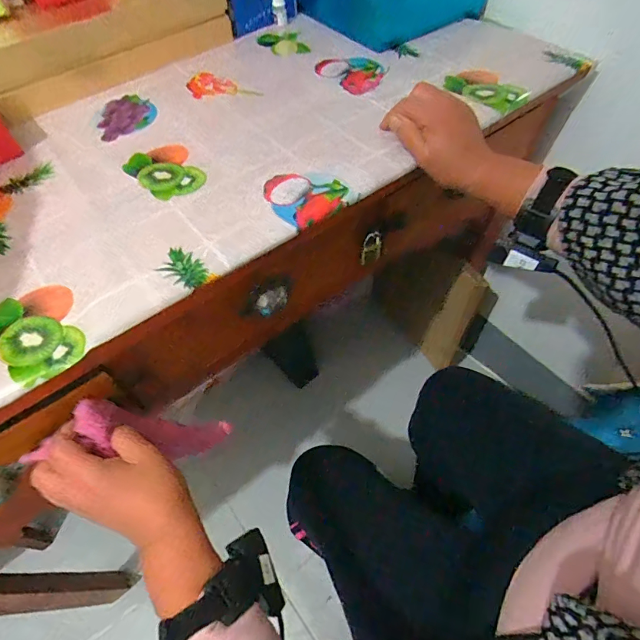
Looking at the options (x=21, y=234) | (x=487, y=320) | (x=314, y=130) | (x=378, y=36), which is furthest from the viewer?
(x=487, y=320)

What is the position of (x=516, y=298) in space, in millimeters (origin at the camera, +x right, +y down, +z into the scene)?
(486, -52, 1022)

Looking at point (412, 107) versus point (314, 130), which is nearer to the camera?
point (412, 107)

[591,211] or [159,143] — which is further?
[159,143]

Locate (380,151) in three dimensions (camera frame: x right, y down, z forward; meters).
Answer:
(0.071, -0.194, 0.481)

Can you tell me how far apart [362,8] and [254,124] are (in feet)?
1.042

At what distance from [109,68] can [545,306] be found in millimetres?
981

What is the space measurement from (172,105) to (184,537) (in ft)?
1.764

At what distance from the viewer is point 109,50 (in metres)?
0.606

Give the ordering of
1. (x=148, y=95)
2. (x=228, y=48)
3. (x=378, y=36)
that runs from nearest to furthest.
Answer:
(x=148, y=95) < (x=228, y=48) < (x=378, y=36)

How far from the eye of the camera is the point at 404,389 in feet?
4.178

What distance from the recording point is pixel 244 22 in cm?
69.8

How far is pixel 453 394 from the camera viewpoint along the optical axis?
0.682m

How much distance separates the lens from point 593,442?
1.883ft

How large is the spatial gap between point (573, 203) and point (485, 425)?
37.9cm

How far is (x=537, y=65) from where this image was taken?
0.582 metres

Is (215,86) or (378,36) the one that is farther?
(378,36)

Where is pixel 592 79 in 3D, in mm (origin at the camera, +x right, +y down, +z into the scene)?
(399, -352, 611)

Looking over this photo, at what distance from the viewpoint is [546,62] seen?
58.1 centimetres

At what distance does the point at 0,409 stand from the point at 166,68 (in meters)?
0.542

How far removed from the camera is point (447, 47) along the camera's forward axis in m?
0.609

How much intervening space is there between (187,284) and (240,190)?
0.139m

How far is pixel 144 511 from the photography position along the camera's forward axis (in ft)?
1.082
